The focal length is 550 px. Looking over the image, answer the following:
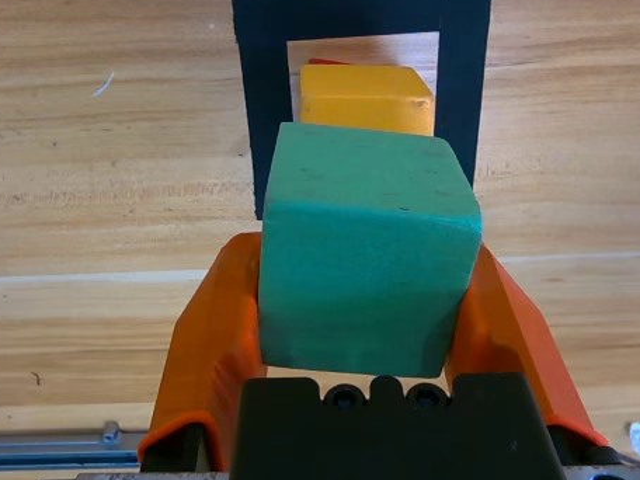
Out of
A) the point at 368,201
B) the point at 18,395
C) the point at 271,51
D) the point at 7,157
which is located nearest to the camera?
the point at 368,201

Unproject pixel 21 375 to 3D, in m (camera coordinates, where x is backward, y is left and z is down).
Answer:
(-0.316, 0.171, 0.078)

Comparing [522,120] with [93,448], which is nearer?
[522,120]

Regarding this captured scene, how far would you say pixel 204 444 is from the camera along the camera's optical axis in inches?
3.47

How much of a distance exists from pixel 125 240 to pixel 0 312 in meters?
0.087

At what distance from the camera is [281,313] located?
0.380ft

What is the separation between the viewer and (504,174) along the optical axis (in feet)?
0.833

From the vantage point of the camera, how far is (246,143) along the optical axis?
0.806ft

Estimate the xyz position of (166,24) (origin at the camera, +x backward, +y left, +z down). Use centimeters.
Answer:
(-21.9, 6.2, -8.7)

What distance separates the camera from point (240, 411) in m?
0.077

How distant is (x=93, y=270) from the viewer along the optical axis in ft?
0.917

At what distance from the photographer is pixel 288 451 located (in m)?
0.071

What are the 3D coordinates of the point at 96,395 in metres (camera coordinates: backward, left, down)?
(-0.324, 0.131, 0.091)

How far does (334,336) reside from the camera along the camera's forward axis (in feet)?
0.390

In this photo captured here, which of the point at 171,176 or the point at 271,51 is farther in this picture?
the point at 171,176

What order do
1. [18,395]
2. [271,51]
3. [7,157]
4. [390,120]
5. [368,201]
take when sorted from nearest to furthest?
1. [368,201]
2. [390,120]
3. [271,51]
4. [7,157]
5. [18,395]

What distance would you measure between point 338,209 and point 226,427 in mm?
43

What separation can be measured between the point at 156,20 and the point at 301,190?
15.2 cm

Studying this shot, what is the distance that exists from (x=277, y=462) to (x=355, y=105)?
0.110 metres

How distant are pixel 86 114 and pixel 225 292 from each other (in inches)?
6.43

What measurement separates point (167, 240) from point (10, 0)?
122mm

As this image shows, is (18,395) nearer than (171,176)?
No

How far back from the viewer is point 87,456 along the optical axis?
1.077 ft
